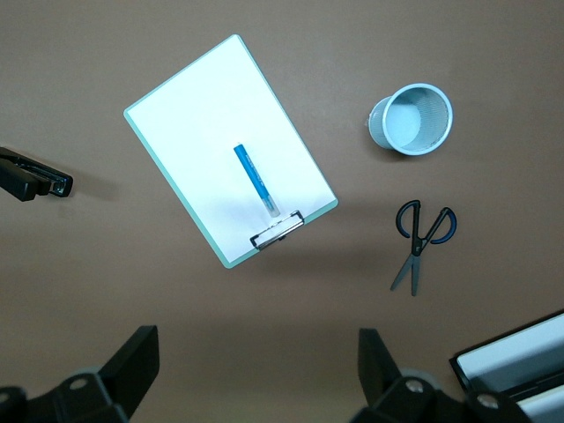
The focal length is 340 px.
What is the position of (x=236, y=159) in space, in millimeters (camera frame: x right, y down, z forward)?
(-77, -87, 550)

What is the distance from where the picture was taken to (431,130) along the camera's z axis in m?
0.480

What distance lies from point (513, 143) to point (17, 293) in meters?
0.883

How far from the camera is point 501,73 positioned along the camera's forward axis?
51.1 centimetres

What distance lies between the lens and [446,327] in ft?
1.930

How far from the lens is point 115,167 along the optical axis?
0.562 metres

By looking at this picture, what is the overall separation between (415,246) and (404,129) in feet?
0.626

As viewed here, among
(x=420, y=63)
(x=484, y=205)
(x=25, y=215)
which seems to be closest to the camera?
(x=420, y=63)

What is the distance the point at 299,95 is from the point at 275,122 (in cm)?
5.5

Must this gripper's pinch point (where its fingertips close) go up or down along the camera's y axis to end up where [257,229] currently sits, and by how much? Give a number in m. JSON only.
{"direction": "up", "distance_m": 0.032}

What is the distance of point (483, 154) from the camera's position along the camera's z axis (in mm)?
534

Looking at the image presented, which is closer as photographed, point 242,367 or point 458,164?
point 458,164

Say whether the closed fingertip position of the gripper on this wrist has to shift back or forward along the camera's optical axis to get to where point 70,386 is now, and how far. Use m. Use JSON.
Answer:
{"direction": "back", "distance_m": 0.061}

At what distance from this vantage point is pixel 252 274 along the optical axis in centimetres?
58.6

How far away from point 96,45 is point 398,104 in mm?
478

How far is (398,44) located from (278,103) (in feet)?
0.657

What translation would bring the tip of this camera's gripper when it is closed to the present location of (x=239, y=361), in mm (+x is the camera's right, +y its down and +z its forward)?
(-71, 211, 454)

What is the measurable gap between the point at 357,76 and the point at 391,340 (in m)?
0.448

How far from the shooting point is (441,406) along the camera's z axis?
0.327 feet

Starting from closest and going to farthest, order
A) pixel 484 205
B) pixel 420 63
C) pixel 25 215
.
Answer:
pixel 420 63, pixel 484 205, pixel 25 215

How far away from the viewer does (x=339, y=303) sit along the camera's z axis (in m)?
0.589

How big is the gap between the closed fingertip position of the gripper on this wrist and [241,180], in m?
0.412

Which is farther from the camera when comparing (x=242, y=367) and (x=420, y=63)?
(x=242, y=367)

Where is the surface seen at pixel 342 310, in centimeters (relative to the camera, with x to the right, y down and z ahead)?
(10.1, 16.9, 59.2)

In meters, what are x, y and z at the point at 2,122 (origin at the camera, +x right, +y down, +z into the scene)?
(-0.463, -0.150, 0.555)

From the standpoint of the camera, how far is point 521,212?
548mm
